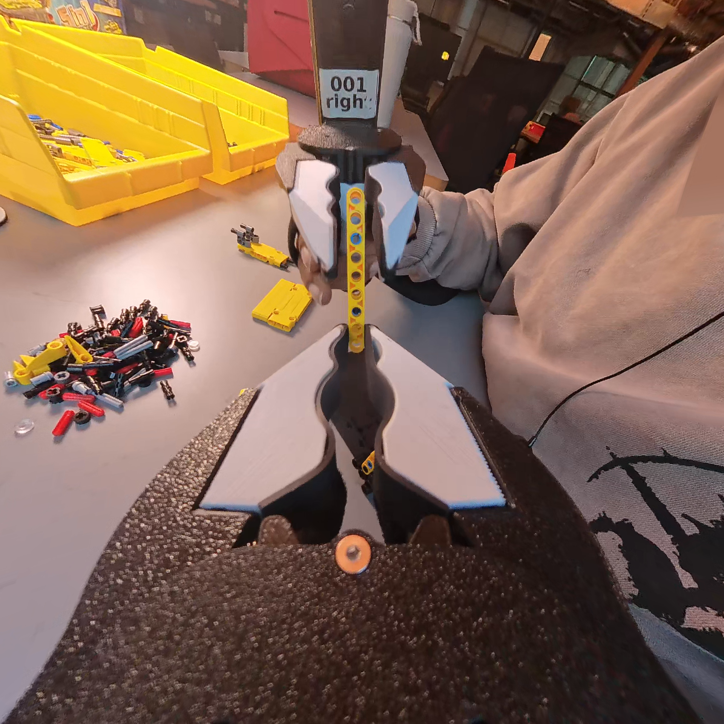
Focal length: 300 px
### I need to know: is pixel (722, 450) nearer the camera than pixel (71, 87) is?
Yes.

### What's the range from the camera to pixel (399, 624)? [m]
About 0.044m.

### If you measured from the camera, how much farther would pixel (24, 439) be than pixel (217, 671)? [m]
Estimated 0.134m.

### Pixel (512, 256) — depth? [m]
Roughly 0.371m.

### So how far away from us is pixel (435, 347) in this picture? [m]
The camera is 0.345m from pixel (435, 347).

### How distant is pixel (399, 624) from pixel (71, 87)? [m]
Around 0.667m, point to point.

